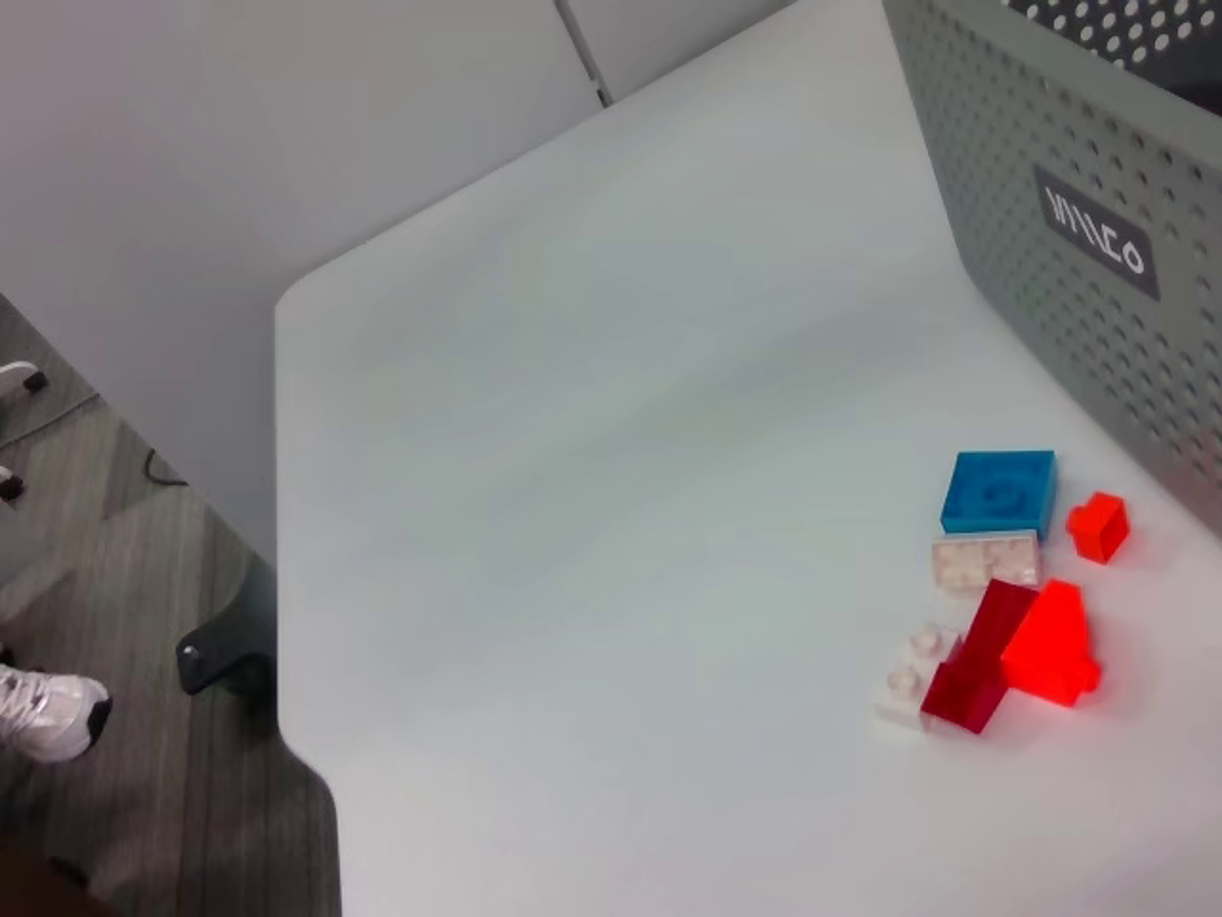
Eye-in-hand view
Real dimensions only: which is smaller, the blue block at x=1003, y=491 or the bright red block at x=1096, y=524? Answer: The bright red block
which direction does the blue block at x=1003, y=491 have to move sideways to be centered in the pic? Answer: Left
Where the blue block at x=1003, y=491 currently is, that's where the bright red block at x=1096, y=524 should go; what's the move in the camera's left/right, up/down and forward/back directions? Answer: Left 19 millimeters, up 9 millimeters and forward 29 millimeters
